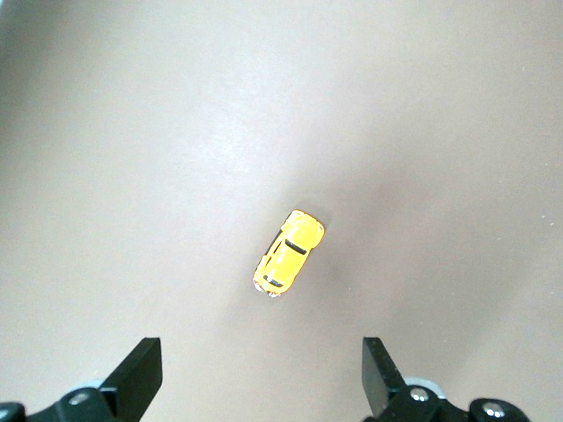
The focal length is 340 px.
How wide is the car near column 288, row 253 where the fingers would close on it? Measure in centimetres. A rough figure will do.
~4 cm

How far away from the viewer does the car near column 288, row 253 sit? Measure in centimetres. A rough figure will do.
~40 cm

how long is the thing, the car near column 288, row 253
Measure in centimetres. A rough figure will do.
~11 cm

